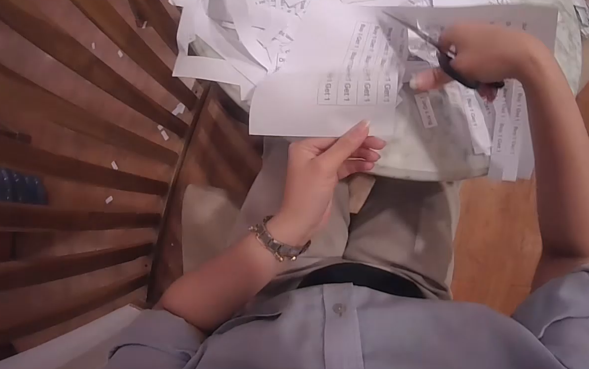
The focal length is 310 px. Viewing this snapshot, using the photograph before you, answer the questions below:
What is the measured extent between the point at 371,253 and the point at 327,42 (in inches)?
11.47

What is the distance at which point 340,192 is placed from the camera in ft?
1.511

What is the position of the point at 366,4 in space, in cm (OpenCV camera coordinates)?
(8.5, -21.2, 31.1)

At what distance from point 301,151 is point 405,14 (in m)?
0.182

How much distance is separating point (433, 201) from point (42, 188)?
1.592 meters

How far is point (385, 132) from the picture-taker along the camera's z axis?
9.89 inches

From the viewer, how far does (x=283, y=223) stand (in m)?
0.258

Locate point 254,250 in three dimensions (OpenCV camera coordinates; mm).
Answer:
(-35, 59, 266)

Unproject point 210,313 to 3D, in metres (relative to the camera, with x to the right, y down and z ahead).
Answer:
(-0.083, 0.130, 0.278)

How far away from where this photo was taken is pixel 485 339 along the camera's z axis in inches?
7.32

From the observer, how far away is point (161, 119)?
0.823 m

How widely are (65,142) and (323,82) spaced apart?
1.450 m

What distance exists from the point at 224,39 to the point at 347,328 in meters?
0.333

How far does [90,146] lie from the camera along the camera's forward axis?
1125 millimetres

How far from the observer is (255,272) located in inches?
10.71

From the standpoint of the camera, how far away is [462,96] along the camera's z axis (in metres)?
0.304

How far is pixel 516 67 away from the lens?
163 millimetres
